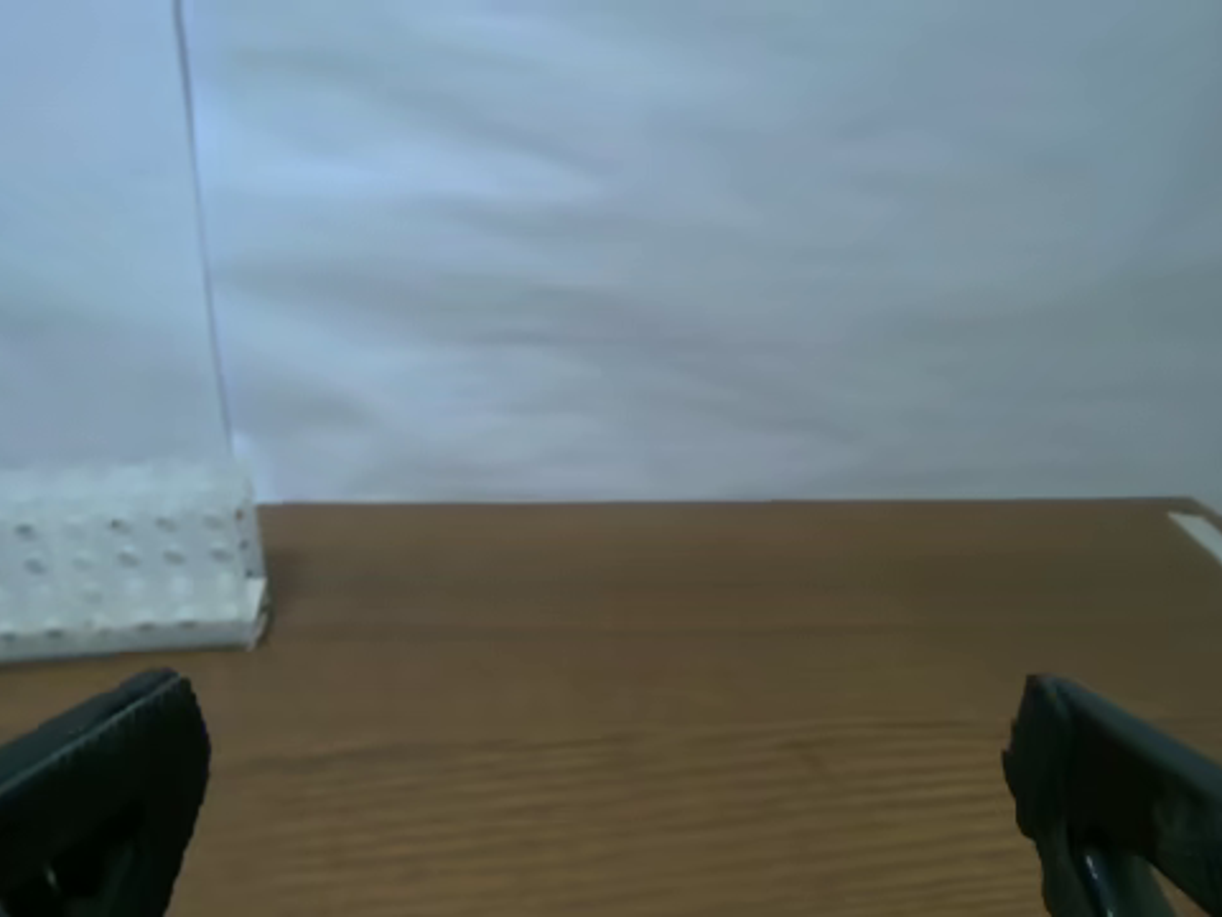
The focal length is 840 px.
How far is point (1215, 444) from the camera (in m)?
0.68
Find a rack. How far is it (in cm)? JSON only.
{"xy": [54, 564], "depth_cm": 42.1}
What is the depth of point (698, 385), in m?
0.62
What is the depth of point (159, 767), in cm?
9.0
